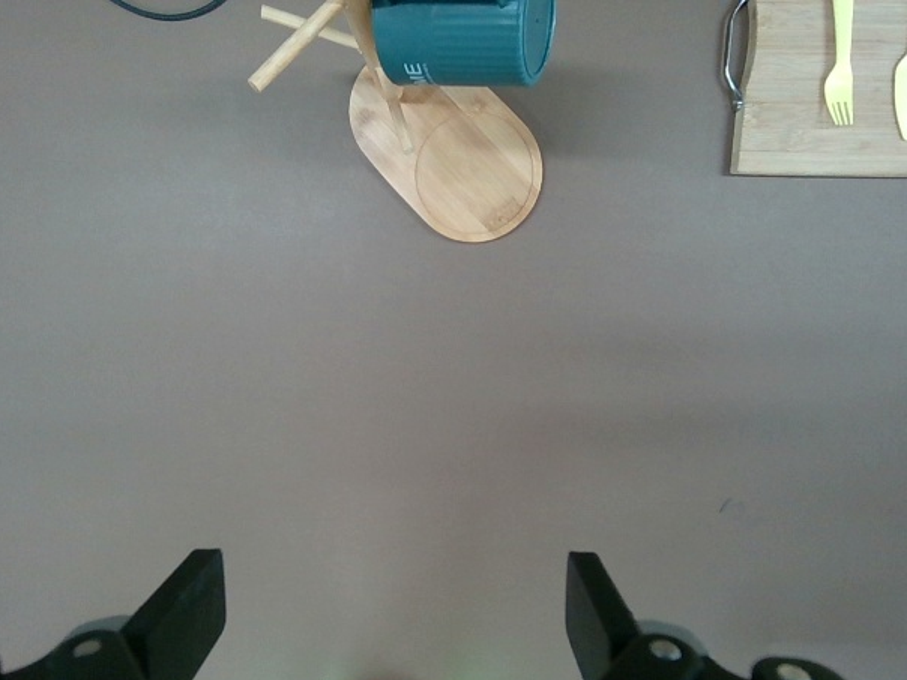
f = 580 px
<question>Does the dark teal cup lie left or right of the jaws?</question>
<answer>right</answer>
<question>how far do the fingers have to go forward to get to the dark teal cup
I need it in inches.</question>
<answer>~8.3 inches</answer>
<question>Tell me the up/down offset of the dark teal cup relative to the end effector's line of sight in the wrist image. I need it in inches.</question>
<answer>up 9.6 inches</answer>
